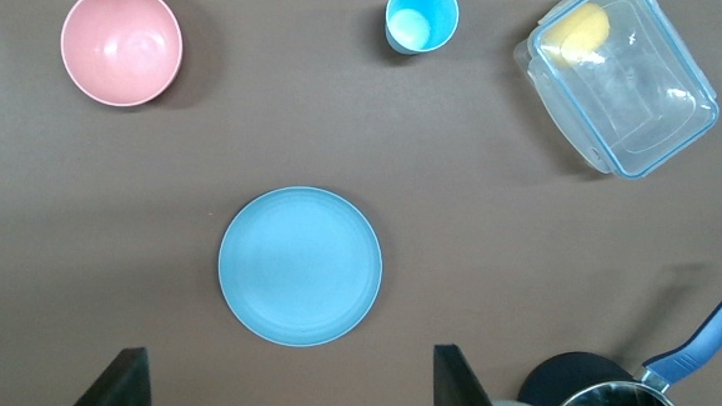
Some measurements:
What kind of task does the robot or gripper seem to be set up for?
Handling or sorting kitchenware

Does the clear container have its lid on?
Yes, the clear container is covered by a lid.

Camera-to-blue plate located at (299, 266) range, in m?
0.608

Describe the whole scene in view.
Several pieces of kitchenware are spread out on a plain grey-brown surface, seen from above. There is a pink bowl, a blue cup, a blue plate, a clear lidded container with something yellow in it, and part of a pot or pan with a blue handle. Two dark gripper fingers reach in from the bottom edge.

